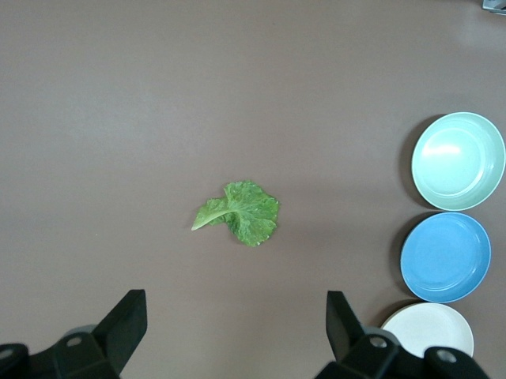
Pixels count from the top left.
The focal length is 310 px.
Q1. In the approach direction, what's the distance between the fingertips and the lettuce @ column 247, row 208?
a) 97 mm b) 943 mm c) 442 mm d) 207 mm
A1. c)

